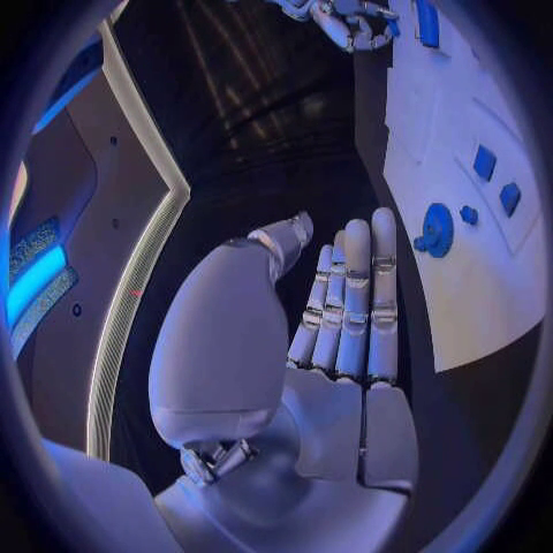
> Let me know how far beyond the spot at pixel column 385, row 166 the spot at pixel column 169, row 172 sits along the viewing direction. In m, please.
1.03 m.
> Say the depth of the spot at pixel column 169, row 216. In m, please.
1.37 m.
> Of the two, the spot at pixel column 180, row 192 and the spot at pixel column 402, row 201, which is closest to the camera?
The spot at pixel column 402, row 201.
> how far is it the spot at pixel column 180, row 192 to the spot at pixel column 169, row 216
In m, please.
0.25 m.
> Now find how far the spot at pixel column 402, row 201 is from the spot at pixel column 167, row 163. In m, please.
2.05 m.
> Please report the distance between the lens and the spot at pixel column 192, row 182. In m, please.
1.54 m.
